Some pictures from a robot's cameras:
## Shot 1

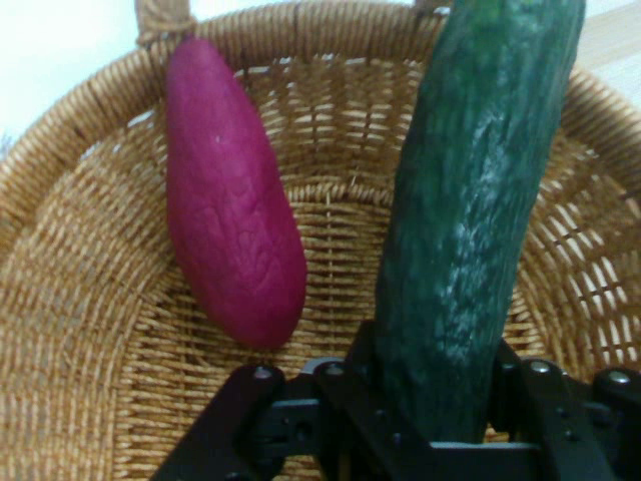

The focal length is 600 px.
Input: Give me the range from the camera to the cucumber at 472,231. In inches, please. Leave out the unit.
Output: 5.2
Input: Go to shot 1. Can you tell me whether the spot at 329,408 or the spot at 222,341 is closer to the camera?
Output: spot at 329,408
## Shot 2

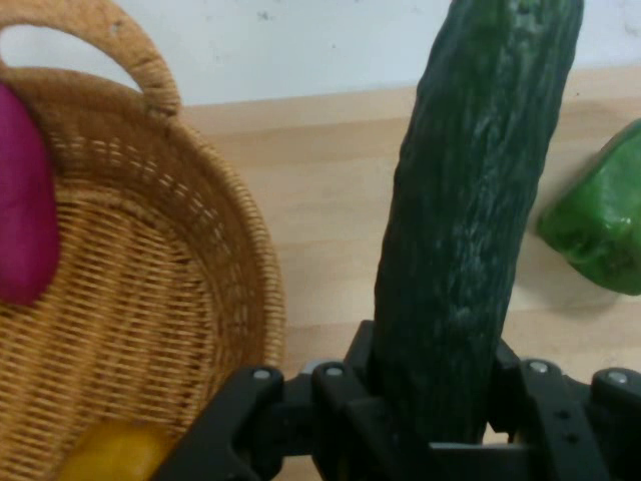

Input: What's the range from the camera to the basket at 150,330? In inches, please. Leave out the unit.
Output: 13.1
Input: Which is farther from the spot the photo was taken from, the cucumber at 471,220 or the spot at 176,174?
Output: spot at 176,174
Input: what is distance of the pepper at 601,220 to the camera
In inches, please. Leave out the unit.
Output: 12.1
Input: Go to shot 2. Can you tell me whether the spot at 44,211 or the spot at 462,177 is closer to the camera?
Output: spot at 462,177
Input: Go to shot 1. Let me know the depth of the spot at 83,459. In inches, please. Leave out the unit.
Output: 9.6
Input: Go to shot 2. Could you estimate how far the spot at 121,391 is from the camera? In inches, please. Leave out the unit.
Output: 12.9
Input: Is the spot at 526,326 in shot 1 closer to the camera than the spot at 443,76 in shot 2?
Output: No
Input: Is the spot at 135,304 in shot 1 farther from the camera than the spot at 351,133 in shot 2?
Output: No
